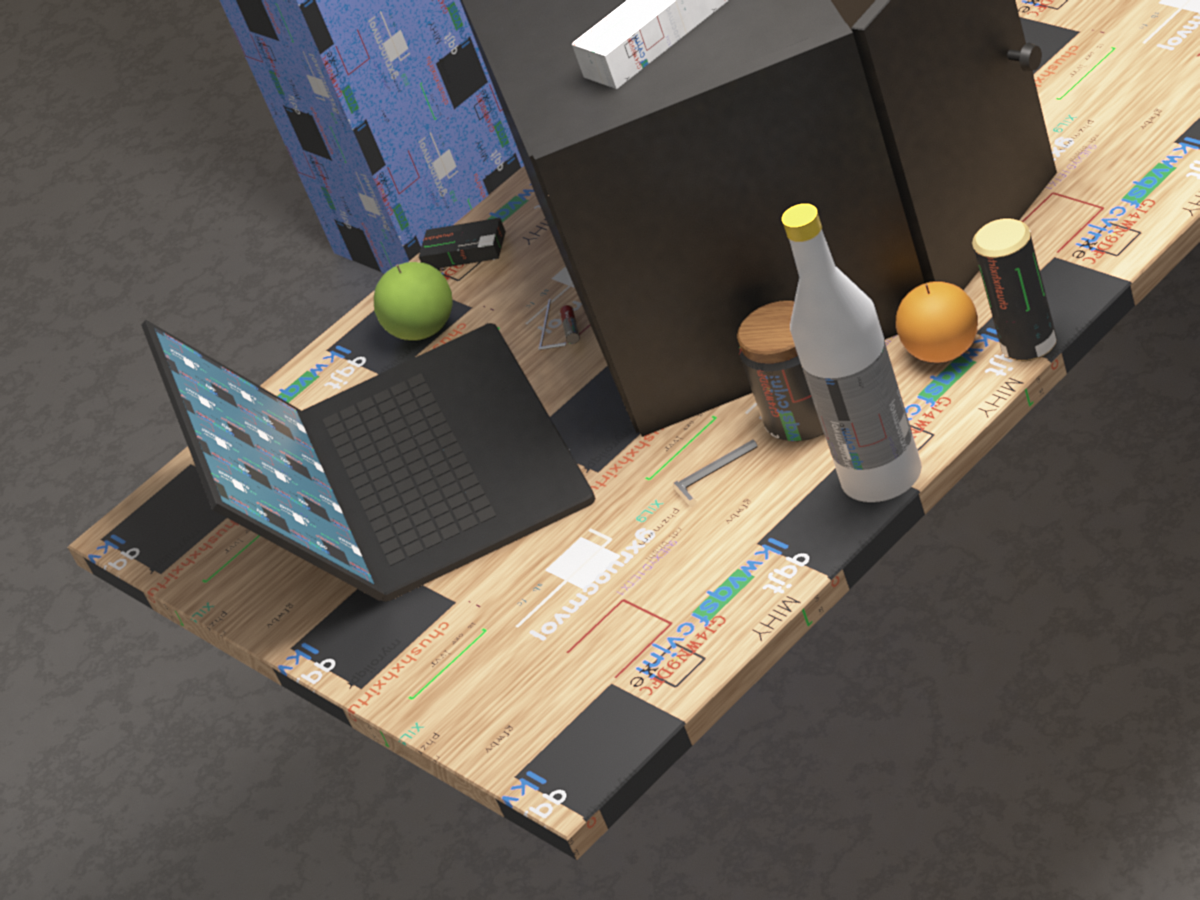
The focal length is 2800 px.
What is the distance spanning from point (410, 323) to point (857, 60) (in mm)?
609

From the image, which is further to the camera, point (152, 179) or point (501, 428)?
point (152, 179)

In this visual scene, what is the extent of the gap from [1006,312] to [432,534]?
579mm

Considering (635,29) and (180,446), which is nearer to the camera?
(635,29)

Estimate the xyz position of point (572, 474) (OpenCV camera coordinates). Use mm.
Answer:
(-26, 23, 2666)

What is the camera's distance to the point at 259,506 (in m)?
2.567

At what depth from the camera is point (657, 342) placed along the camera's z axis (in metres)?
2.635

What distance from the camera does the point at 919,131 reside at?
102.08 inches

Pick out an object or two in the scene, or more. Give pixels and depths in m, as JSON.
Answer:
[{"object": "hex key", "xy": [710, 470], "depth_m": 2.620}, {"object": "box", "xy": [463, 243], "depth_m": 2.998}]

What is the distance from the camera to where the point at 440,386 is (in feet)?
9.297

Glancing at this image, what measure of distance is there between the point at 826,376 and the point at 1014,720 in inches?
34.20

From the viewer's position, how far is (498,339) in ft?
9.397

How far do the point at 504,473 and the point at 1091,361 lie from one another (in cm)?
116.1

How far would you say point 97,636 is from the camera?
378.2cm

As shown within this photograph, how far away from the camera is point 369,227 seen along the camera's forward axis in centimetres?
415.2

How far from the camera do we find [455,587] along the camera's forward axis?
2.613 metres

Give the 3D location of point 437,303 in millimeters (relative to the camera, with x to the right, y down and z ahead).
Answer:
(-168, -151, 2884)
